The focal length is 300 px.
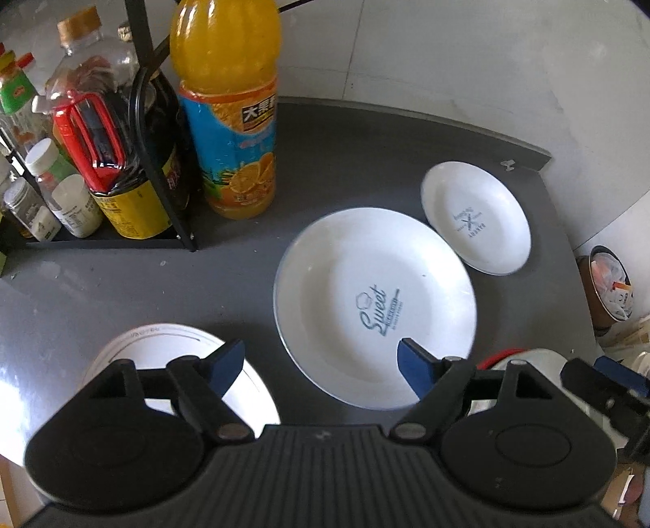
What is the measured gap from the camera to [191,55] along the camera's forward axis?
0.488 ft

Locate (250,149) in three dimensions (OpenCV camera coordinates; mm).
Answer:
(-61, -101, 238)

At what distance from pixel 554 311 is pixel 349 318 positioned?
317mm

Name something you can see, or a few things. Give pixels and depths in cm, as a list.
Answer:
- grey counter (121,284): 28.6 cm

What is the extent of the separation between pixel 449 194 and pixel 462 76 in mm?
177

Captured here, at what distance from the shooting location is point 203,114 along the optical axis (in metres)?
0.192

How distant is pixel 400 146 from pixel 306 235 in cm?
23.6

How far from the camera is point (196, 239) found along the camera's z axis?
0.319 metres

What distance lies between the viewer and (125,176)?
211 millimetres

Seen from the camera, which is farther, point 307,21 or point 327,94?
point 327,94

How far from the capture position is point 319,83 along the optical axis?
1.151 ft

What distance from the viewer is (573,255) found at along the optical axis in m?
0.394

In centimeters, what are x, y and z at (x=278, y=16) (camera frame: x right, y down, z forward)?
(-3.1, -17.8, 15.6)

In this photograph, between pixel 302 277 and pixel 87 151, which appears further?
pixel 302 277

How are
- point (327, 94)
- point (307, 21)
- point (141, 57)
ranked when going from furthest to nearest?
point (327, 94)
point (307, 21)
point (141, 57)

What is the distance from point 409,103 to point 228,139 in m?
0.294

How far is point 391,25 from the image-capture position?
266mm

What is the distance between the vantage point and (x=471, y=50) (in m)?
0.282
